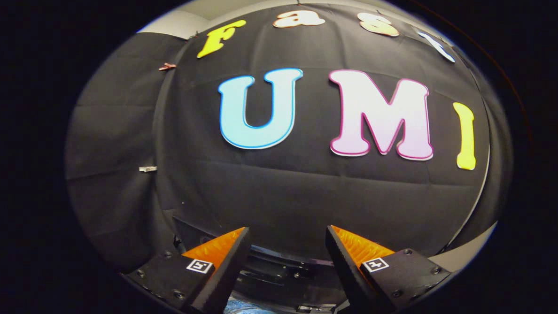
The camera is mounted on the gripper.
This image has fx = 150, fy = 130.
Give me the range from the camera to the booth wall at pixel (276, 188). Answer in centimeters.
approx. 49.7 cm
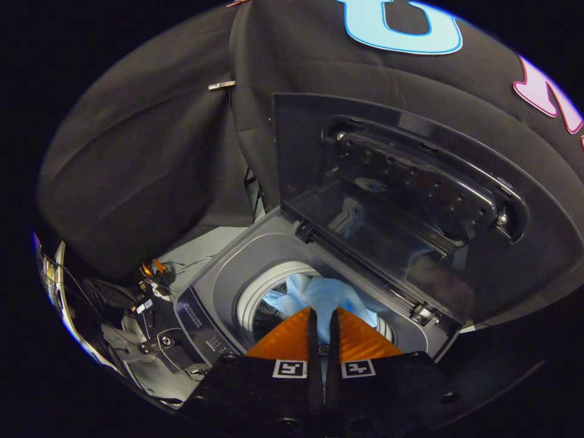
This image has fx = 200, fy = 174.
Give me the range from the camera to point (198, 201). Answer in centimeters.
approx. 107.2 cm
